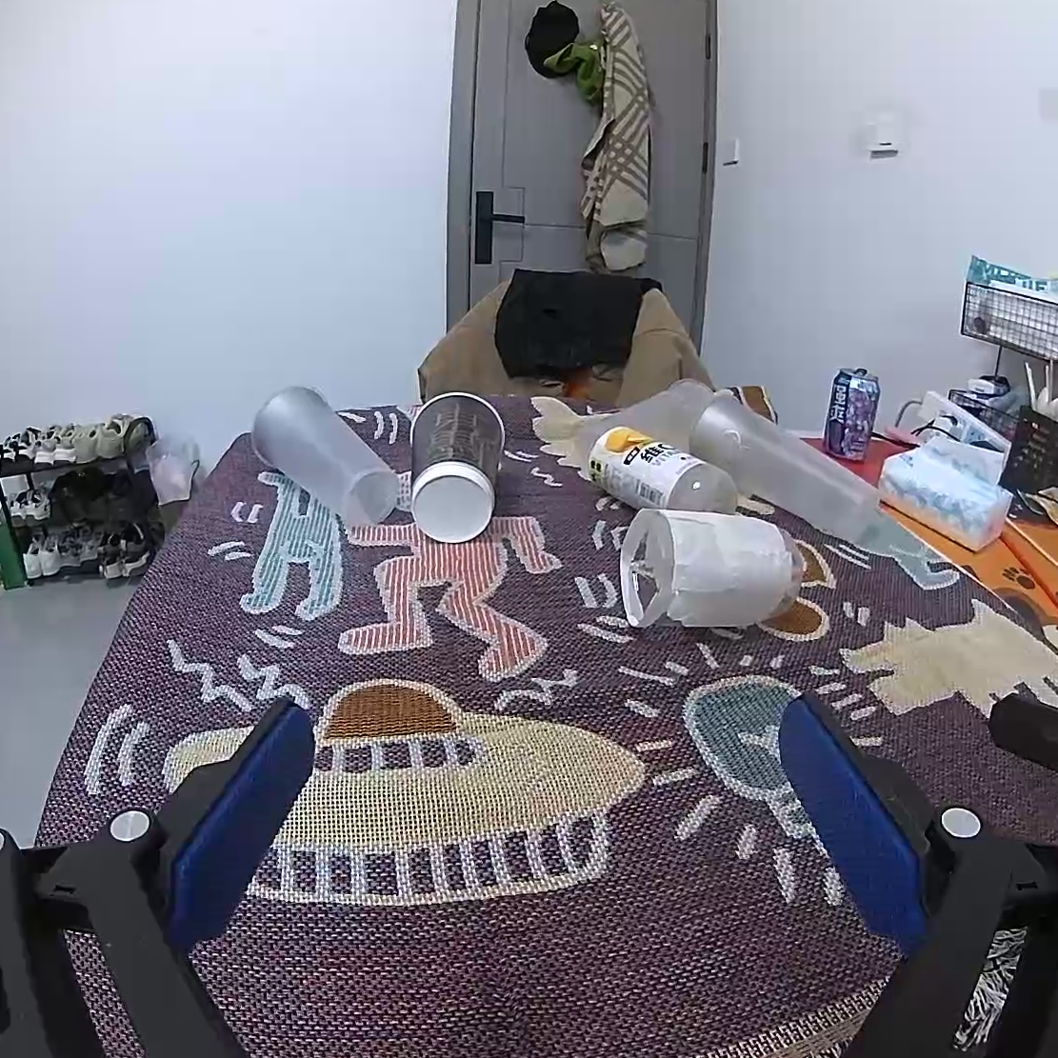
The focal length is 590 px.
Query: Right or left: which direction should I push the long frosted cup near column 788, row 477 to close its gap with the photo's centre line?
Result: left
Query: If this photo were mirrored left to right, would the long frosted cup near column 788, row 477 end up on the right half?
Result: no
